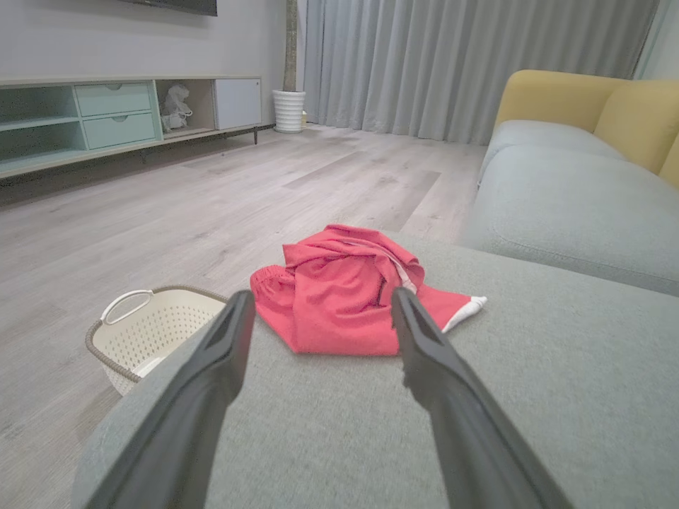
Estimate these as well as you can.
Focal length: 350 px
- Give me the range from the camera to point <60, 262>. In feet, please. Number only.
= 3.5
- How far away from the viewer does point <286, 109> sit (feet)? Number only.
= 11.2
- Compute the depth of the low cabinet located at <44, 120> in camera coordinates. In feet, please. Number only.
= 4.7
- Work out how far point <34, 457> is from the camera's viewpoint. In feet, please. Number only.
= 1.8
